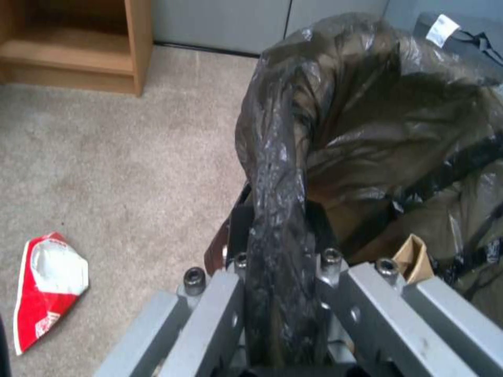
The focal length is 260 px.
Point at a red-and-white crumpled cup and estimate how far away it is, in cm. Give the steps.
Pixel: (47, 288)
Opposite edges: (17, 291), (77, 299)
Size in pixels = √((77 − 17)² + (299 − 291)²) = 61 px
Actual size ≈ 11.4 cm
Depth = focal length × actual size ÷ size in pixels = 260 × 11.4 ÷ 61 = 48.6 cm
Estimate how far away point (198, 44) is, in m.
1.182
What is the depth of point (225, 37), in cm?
117.6
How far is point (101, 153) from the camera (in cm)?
72.9
